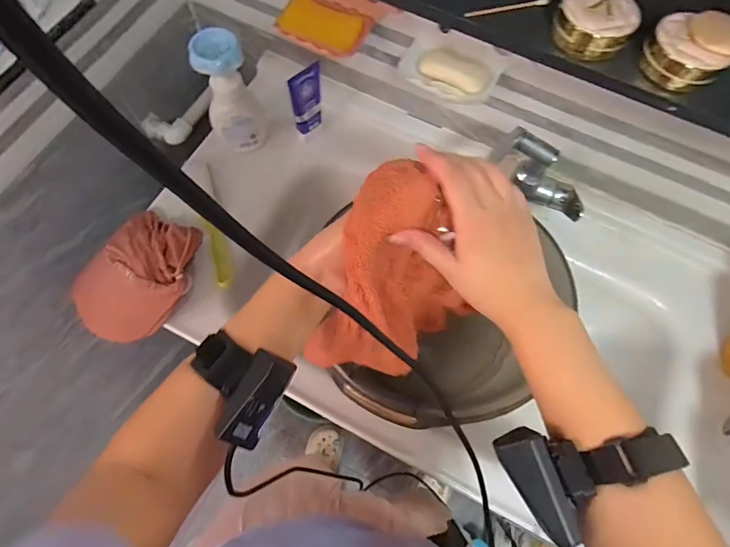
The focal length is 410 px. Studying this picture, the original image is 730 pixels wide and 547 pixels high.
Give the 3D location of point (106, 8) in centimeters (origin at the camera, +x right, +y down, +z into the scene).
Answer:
(-39.7, -40.8, 63.2)

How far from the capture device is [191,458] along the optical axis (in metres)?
0.304

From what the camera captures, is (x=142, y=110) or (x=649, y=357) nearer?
(x=649, y=357)

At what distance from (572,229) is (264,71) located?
62.7 cm

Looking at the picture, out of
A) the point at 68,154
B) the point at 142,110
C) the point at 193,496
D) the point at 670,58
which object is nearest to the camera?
the point at 193,496

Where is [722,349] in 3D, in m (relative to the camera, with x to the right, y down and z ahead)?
(0.531, 0.114, 0.618)

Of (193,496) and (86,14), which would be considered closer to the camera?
(193,496)

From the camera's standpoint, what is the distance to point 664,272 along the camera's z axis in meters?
0.652

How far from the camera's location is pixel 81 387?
39.54 inches

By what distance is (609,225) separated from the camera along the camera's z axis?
2.270ft

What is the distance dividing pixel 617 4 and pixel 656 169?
1.015 feet

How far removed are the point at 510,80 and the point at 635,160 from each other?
23.8 cm

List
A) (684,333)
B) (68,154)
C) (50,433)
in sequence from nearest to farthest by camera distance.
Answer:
(684,333) < (68,154) < (50,433)

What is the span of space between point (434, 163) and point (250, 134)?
46.8cm

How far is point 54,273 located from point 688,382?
3.815 feet

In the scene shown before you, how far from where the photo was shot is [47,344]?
0.892 meters

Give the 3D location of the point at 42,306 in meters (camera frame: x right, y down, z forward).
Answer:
(-0.678, 0.070, 0.853)

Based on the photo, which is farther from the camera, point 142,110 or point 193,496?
point 142,110

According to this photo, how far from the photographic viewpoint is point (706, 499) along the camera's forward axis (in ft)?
1.813

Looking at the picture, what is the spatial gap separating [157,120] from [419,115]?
1.712ft

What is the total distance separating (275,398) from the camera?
0.298m

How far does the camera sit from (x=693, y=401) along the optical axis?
23.81 inches

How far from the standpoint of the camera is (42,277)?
825 millimetres
